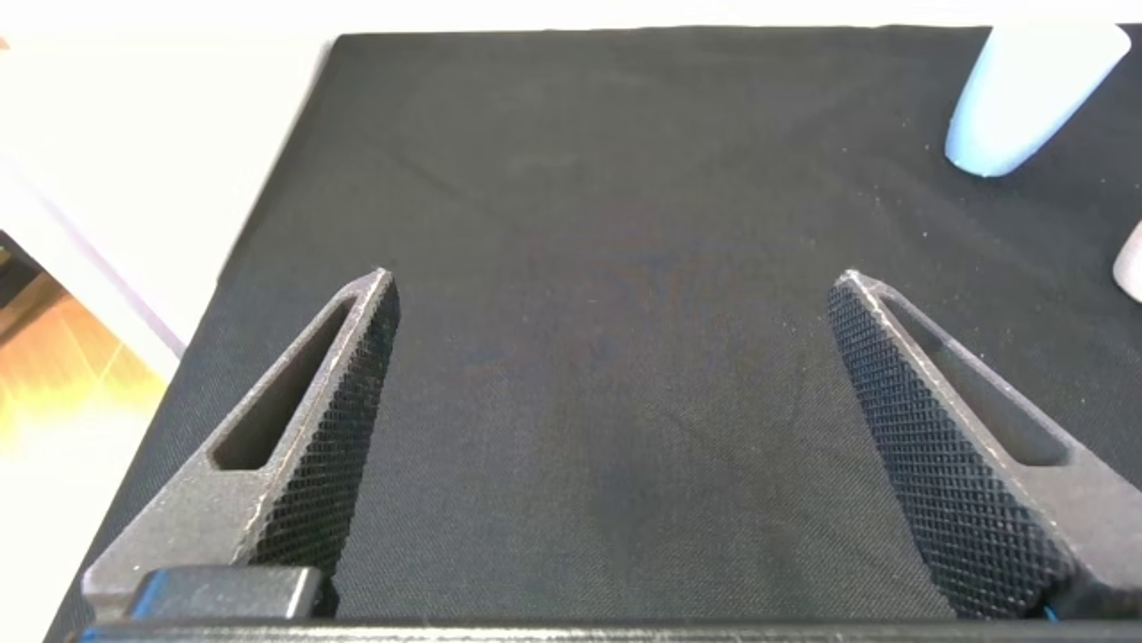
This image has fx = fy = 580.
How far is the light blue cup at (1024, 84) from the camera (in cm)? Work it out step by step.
Physical size ≈ 7.6 cm
Opposite edges: (983, 48), (1066, 121)
Size in pixels = √((1066 - 983)² + (121 - 48)²) = 111 px
Distance from the camera = focal length · physical size / size in pixels = 580 · 7.6 / 111 = 39.7 cm
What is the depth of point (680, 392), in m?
0.351
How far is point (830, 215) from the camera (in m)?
0.434
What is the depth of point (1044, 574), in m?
0.067
